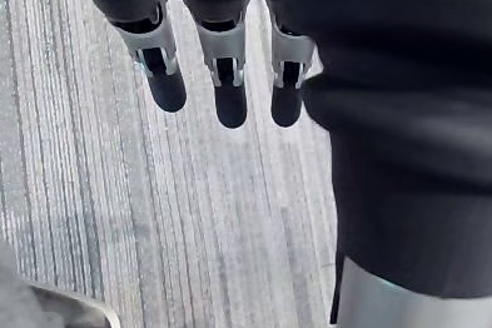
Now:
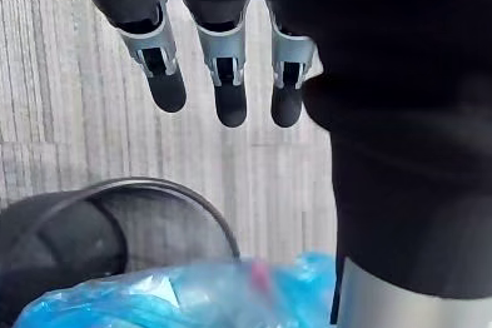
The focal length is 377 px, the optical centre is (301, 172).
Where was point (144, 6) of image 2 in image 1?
on the gripper
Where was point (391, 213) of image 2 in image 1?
on the gripper
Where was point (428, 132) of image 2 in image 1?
on the gripper
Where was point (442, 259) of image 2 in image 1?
on the gripper
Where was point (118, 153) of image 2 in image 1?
out of view
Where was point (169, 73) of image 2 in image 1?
on the gripper
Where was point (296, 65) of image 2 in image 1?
on the gripper
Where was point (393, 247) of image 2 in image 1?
on the gripper
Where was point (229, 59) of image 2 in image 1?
on the gripper
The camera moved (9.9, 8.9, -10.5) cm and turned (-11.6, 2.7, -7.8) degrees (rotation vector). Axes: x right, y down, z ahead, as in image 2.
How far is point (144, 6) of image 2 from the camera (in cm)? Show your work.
Match in image 1: it moves with the camera, so can't triangulate
Depth by eye ≈ 10.4 cm
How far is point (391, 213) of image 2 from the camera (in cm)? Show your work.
Match in image 1: it moves with the camera, so can't triangulate
Depth by eye ≈ 6.2 cm
